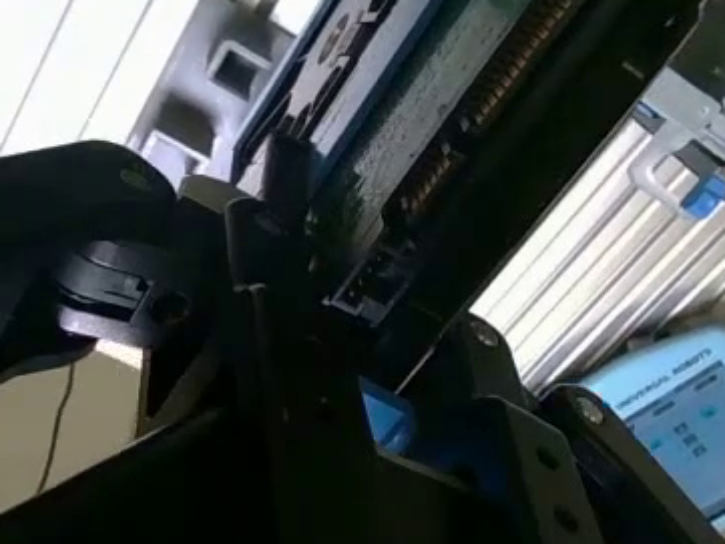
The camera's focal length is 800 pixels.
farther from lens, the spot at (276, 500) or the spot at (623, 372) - the spot at (623, 372)
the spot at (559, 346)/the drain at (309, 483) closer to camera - not visible
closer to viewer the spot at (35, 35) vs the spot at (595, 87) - the spot at (595, 87)
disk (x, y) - (474, 27)
